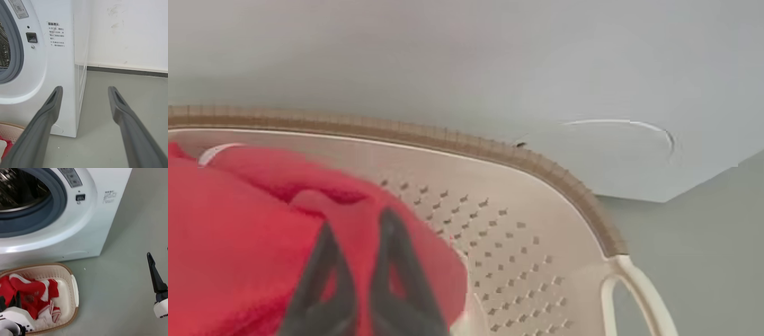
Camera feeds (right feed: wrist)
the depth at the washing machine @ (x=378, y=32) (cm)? 28.0 centimetres
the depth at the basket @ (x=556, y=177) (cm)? 32.0 centimetres
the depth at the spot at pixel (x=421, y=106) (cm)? 34.0 centimetres
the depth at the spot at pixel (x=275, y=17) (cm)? 26.6 centimetres
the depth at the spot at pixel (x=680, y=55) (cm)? 30.4 centimetres
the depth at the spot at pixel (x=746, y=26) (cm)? 28.7 centimetres
